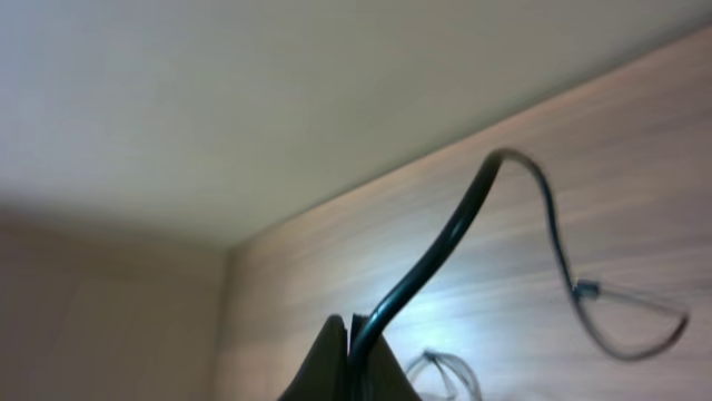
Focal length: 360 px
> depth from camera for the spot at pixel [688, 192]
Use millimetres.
That's 366 mm.
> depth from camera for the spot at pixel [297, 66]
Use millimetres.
That's 453 mm.
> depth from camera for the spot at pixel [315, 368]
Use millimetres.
That's 65 mm.
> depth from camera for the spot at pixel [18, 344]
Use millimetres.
That's 692 mm.
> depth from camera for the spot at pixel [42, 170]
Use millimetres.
That's 628 mm.
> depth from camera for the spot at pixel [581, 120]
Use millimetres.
That's 462 mm.
